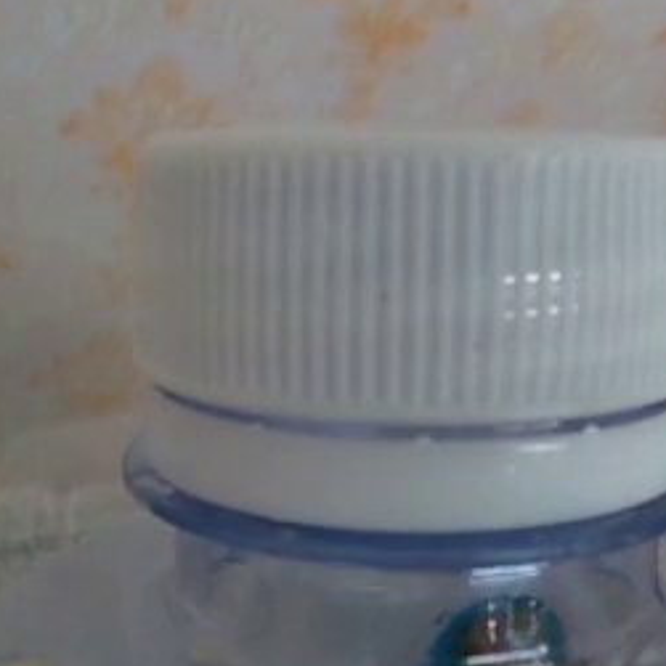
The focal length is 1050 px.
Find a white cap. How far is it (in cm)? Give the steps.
Position in the image: (425, 287)
Edges: (417, 531), (428, 133)
Span in the image = sqrt((428 - 417)**2 + (531 - 133)**2) = 398 px
True span ~ 3.2 cm
Distance from the camera = focal length * true span / span in the image = 1050 * 3.2 / 398 = 8.4 cm
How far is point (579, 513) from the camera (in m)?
0.089
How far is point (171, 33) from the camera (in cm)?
33.5
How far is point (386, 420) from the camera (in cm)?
8.5
